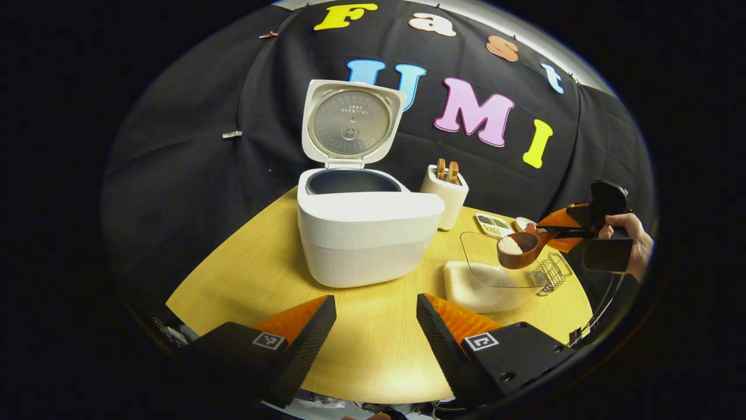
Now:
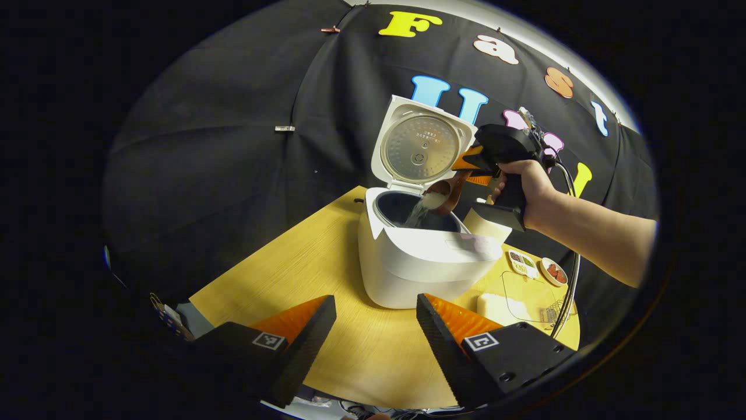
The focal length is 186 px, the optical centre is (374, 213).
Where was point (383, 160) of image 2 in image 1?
[314, 141]
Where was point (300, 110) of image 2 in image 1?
[244, 114]
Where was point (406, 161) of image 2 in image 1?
[338, 137]
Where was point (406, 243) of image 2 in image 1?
[318, 208]
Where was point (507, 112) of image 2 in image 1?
[447, 79]
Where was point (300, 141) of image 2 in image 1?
[249, 144]
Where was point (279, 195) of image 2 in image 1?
[239, 200]
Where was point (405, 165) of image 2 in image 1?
[338, 142]
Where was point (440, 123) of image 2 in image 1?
[364, 95]
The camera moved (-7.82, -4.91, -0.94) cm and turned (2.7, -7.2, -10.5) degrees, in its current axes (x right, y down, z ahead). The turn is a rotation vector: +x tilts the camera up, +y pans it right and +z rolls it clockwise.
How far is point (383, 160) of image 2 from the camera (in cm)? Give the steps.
Match in image 1: (314, 141)
Lens distortion: too large to triangulate
Estimated depth ≈ 43.4 cm
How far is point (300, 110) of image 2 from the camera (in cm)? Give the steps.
Match in image 1: (244, 114)
Lens distortion: too large to triangulate
Estimated depth ≈ 67.7 cm
